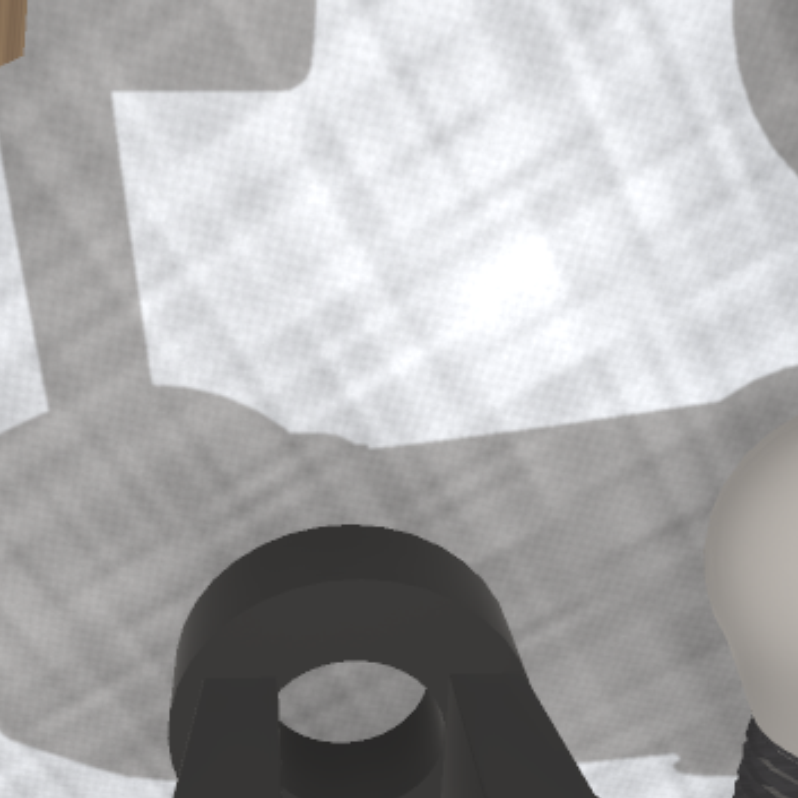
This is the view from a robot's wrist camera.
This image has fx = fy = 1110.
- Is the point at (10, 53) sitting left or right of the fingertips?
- The answer is left.
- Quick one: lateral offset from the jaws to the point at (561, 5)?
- Estimate: 3.2 centimetres to the right.
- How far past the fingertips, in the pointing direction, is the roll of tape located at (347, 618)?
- Roughly 6.0 centimetres ahead of the tips.
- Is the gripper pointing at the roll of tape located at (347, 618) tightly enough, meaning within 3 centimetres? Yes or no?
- yes
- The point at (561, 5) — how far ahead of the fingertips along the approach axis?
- About 7.7 centimetres along the axis.
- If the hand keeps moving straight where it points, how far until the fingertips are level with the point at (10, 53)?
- I'd say 6.6 centimetres.
